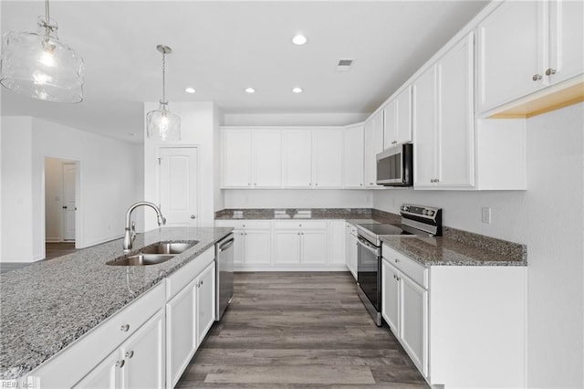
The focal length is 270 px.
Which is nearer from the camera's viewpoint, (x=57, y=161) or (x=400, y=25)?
(x=400, y=25)

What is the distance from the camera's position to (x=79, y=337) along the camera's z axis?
0.93m

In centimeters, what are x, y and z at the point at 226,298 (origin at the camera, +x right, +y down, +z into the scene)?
(-72, 114, 300)

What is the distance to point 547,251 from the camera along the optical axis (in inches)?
63.7

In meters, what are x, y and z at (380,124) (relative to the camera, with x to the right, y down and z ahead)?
(1.18, -0.94, 3.64)

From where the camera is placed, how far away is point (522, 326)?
1739 mm

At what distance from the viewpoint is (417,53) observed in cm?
276

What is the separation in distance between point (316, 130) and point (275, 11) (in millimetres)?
2699

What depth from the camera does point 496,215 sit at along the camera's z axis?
2023 mm

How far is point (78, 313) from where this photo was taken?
102 centimetres

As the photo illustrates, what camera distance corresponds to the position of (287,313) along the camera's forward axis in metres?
3.03

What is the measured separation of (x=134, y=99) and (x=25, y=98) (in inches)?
65.1

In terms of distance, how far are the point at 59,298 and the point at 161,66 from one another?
2.75m

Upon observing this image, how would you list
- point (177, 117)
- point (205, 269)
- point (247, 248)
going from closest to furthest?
point (205, 269) → point (177, 117) → point (247, 248)

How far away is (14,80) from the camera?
59.8 inches

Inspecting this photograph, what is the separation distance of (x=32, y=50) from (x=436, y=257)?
271 centimetres

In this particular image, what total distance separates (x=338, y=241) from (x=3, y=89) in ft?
17.6

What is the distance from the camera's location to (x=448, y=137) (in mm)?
2055

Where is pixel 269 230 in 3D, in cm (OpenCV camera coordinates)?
(-37, 60, 452)

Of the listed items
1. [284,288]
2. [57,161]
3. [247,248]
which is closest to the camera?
[284,288]

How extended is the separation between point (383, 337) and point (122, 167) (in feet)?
26.4

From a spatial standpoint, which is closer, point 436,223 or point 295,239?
point 436,223

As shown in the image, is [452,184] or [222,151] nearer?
[452,184]
